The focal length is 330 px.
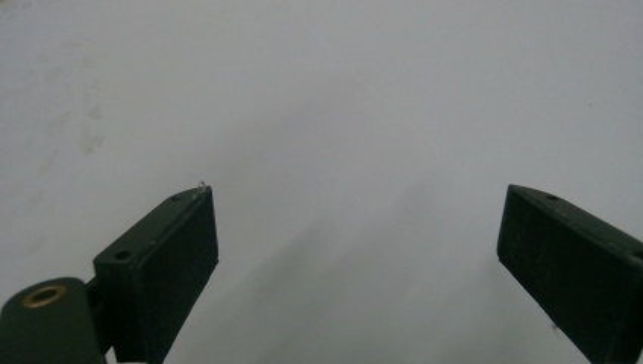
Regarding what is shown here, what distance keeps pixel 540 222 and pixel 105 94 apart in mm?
218

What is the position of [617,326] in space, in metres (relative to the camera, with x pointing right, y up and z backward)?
(0.056, -0.028, -0.062)

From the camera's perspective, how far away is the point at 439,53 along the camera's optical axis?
0.594 feet

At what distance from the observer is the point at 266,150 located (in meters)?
0.160

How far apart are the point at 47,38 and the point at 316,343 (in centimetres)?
25.9

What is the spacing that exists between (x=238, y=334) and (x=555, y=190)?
0.140 m

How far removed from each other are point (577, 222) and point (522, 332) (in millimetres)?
63

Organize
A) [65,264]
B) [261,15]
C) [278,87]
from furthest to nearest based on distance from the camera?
[261,15], [278,87], [65,264]

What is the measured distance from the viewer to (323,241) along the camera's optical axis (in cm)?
13.6

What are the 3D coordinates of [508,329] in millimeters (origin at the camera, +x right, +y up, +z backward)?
(65, -52, -114)

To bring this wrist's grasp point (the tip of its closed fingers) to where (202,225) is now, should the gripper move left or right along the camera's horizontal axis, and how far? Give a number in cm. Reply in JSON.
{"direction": "left", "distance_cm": 4.1}

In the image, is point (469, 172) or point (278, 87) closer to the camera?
point (469, 172)

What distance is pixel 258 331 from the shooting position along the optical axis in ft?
0.400

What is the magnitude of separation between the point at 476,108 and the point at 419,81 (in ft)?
0.106

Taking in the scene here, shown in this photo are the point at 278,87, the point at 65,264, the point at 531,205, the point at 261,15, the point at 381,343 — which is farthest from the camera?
the point at 261,15

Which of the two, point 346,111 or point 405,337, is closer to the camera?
point 405,337

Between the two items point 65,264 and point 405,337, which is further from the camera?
point 65,264

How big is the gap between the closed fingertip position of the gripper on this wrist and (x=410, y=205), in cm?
3.9

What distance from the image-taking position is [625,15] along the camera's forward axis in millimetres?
182

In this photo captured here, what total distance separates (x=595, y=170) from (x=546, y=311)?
94 millimetres

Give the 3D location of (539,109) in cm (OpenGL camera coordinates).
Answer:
(10.5, 3.5, -15.7)

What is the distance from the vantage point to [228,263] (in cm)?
13.5

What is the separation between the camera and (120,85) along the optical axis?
0.191 metres

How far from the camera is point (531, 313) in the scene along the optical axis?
0.116 meters

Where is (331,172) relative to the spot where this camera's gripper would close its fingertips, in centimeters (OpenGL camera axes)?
(-0.5, 1.2, -3.8)

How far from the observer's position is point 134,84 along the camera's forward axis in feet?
0.626

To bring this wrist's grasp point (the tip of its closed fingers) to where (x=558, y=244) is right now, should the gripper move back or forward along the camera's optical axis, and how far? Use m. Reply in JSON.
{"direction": "back", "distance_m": 0.040}
